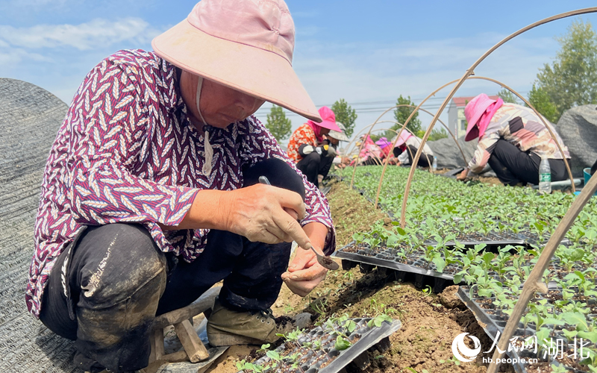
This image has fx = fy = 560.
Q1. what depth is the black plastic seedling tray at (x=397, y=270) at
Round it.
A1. 141 centimeters.

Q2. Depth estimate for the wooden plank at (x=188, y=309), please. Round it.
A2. 134 centimeters.

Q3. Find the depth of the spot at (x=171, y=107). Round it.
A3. 123 centimeters.

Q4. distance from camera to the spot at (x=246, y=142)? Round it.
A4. 141 centimeters.

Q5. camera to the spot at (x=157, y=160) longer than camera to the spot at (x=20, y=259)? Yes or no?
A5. No.

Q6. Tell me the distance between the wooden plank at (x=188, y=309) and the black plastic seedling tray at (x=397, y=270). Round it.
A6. 52 centimeters.

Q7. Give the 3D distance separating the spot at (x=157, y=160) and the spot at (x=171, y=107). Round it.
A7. 12 centimeters.

